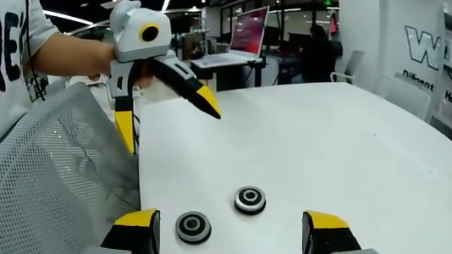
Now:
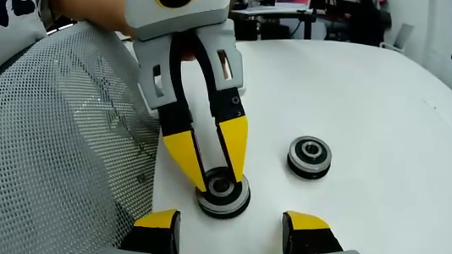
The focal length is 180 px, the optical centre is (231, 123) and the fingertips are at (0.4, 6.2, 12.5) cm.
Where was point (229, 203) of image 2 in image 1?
[197, 234]
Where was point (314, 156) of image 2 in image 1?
[252, 200]
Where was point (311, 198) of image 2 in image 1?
[254, 229]
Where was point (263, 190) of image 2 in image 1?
[220, 224]
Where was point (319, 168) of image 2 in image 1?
[257, 207]
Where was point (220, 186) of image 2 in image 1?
[191, 224]
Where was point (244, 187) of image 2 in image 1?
[206, 223]
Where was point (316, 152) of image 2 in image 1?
[254, 197]
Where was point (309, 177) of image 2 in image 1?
[251, 213]
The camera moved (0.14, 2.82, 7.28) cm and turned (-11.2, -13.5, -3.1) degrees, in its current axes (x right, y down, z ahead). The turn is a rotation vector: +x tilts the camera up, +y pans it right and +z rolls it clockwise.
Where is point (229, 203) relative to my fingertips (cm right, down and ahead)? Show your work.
In image 1: (197, 234)
Lens distortion: too large to triangulate
Estimated depth ≈ 12.3 cm
Right of the camera ≈ -0.2 cm
Down from the camera ≈ 5.9 cm
From the fingertips = (right, down, depth) - fingertips = (-0.2, 5.9, 12.3) - (0.4, 6.2, 12.5) = (-0.6, -0.3, -0.2) cm
If I closed now, would that point be between the fingertips? yes
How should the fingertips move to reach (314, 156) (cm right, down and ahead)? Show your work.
In image 1: (252, 200)
Lens distortion: too large to triangulate
Estimated depth ≈ 14.4 cm
Right of the camera ≈ 7.3 cm
Down from the camera ≈ 2.9 cm
From the fingertips = (right, down, depth) - fingertips = (7.3, 2.9, 14.4) - (0.4, 6.2, 12.5) = (6.9, -3.3, 1.9) cm
If I closed now, would that point be between the fingertips? no
